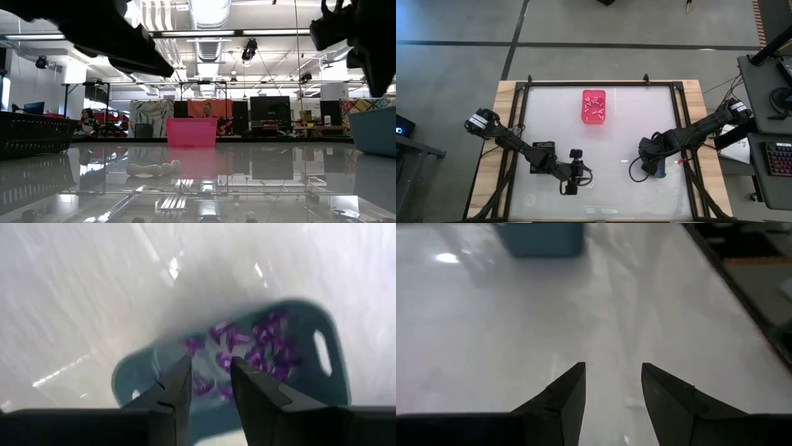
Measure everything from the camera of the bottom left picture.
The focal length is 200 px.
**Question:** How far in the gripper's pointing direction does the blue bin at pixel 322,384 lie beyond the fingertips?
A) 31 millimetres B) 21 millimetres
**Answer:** A)

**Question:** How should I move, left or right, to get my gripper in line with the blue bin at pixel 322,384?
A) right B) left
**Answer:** A)

